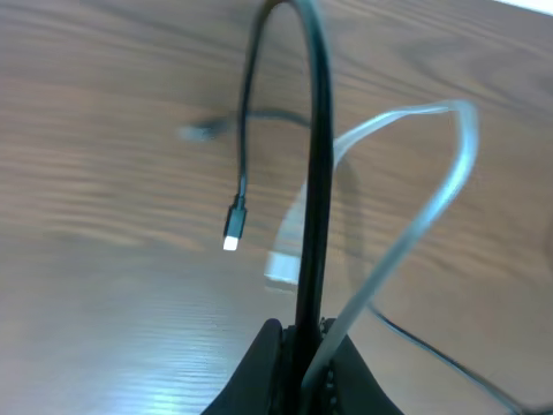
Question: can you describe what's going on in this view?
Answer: a black cable loops up close to the camera and ends in a small connector with a white tip, while a paler, blurry cable curves behind it. below them is a brown wood-grain surface with a shiny patch of reflected light. a dark gripper pokes in at the bottom edge.

Question: Which is farther from the spot the photo was taken from, the surface at (x=167, y=183) or the surface at (x=523, y=51)? Use a full sentence.
Answer: Given the surface at (x=167, y=183) and the surface at (x=523, y=51), the farther one from the lens is the surface at (x=523, y=51).

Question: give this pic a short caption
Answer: cables over a wood-grain surface

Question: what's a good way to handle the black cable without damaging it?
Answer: hold it by the connector, don't yank or kink it

Question: Is the camera more than 28 cm away from the small plug at (x=234, y=225)? Write 1 for yes and 0 for no.
Answer: 1

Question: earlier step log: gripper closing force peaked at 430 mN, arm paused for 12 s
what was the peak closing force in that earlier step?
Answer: 430 mN

